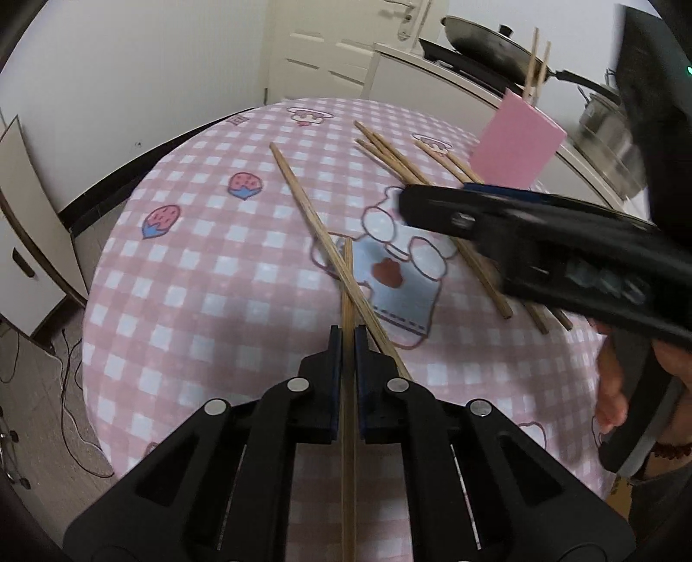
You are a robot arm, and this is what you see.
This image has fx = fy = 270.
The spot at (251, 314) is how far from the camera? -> Around 13 centimeters.
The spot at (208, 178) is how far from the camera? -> Around 17 centimeters.
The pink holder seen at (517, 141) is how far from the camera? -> Around 21 centimeters.
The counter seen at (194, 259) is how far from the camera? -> Around 14 centimeters.
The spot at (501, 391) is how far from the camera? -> Around 13 centimeters.
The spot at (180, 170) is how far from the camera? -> Around 17 centimeters.
